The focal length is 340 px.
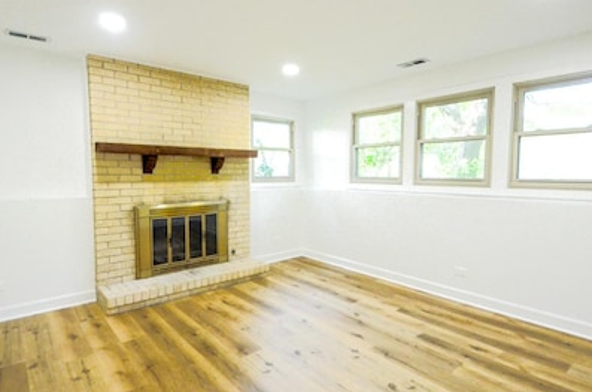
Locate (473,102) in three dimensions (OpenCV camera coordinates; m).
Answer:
(1.88, -1.00, 3.48)

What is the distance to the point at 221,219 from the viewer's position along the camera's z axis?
14.1 feet

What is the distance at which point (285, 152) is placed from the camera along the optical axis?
527 centimetres

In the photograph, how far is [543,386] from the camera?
7.10 ft

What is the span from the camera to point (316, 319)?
3131 mm

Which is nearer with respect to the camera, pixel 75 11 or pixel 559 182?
pixel 75 11

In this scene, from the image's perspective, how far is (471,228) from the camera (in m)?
3.44

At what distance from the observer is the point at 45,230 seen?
10.8ft

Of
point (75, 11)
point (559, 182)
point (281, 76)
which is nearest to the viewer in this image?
point (75, 11)

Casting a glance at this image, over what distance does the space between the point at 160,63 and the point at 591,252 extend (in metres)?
4.44

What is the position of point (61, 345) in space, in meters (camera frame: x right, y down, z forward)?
(-1.83, 1.16, 2.70)

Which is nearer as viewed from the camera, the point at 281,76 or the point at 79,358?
the point at 79,358

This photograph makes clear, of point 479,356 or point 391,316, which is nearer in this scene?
point 479,356

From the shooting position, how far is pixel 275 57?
134 inches

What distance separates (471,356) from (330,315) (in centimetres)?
121

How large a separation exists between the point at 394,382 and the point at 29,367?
2501 millimetres

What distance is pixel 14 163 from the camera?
314 cm

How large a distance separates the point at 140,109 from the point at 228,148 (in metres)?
1.14

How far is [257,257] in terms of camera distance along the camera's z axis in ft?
16.0

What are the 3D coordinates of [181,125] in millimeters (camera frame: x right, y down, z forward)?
(-1366, -854, 4006)

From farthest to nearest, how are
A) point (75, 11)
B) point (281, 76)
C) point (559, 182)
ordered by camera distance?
point (281, 76), point (559, 182), point (75, 11)

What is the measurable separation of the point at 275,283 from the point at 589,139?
134 inches

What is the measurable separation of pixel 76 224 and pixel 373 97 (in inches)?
147
